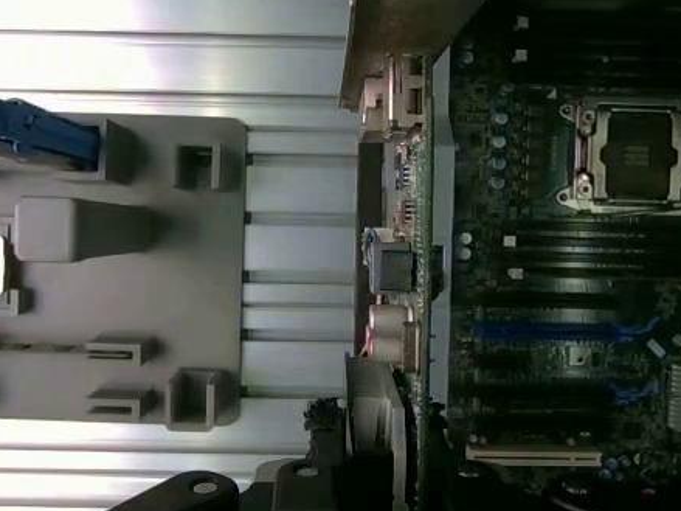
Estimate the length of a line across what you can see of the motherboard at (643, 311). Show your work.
Physical span ≈ 30.6 cm
Edge pixels: (643, 482), (645, 17)
Span in the image = √((645 - 643)² + (482 - 17)²) = 465 px
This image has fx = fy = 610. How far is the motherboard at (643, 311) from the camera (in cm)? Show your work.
Depth = focal length × physical span / span in the image = 610 × 30.6 / 465 = 40.1 cm
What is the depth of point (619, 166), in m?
0.394
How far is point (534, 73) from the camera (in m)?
0.391
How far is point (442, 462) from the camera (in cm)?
11.7
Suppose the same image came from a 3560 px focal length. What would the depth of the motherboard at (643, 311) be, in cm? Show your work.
Depth = focal length × physical span / span in the image = 3560 × 30.6 / 465 = 234.3 cm
